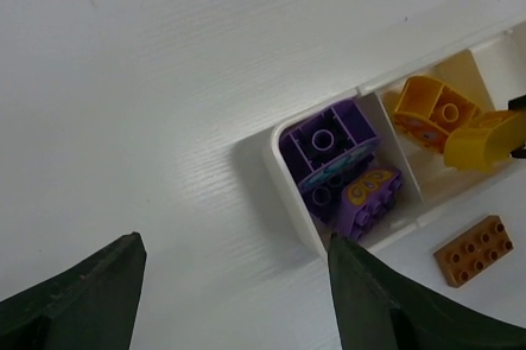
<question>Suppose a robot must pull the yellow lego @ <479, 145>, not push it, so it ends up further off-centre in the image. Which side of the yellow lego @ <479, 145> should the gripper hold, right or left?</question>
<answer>Right.</answer>
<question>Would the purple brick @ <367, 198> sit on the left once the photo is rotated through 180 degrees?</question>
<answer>Yes.</answer>
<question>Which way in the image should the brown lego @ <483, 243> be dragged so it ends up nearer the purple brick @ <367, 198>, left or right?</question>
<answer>Left.</answer>
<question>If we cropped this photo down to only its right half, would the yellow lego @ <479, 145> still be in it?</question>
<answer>Yes.</answer>
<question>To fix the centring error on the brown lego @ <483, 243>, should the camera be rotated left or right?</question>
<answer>Right.</answer>
